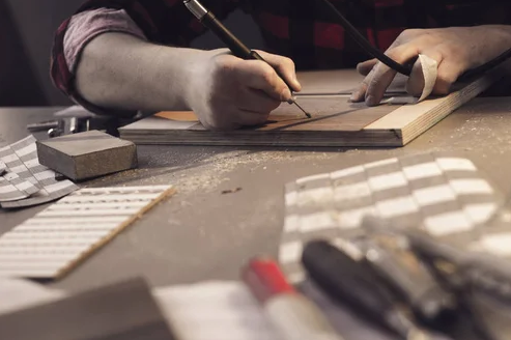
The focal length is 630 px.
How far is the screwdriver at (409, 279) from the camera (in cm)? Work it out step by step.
Opposite edges: (373, 235), (448, 319)
True size parallel to the image plane ~ 6.4 cm
Size in pixels = sqrt((448 - 373)**2 + (319 - 235)**2) = 113 px
Depth = focal length * true size / size in pixels = 630 * 6.4 / 113 = 35.7 cm
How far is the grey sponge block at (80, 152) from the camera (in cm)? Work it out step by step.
Opposite edges: (40, 163), (136, 146)
True size parallel to the image plane ~ 12.2 cm
Size in pixels = sqrt((136 - 40)**2 + (163 - 146)**2) = 97 px
Depth = focal length * true size / size in pixels = 630 * 12.2 / 97 = 79.2 cm
